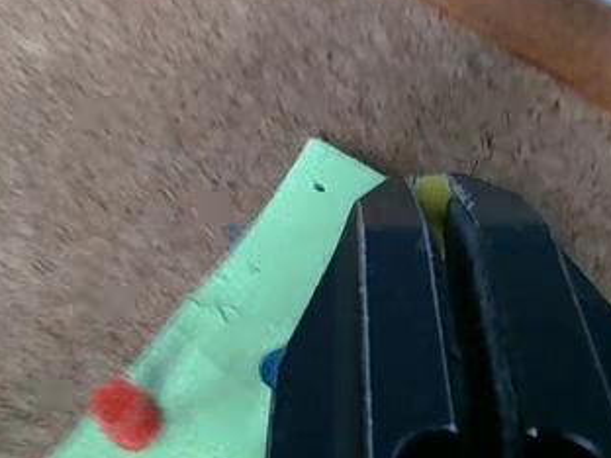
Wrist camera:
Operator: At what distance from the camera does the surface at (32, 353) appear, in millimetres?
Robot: about 113 mm
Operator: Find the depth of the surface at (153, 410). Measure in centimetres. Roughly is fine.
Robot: about 11 cm
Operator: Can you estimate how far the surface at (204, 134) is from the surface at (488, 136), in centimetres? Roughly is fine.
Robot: about 5 cm
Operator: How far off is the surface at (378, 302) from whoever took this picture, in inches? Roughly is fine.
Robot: about 3 in
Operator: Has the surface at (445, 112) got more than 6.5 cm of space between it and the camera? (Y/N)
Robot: Y
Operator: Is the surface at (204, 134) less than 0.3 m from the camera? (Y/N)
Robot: Y
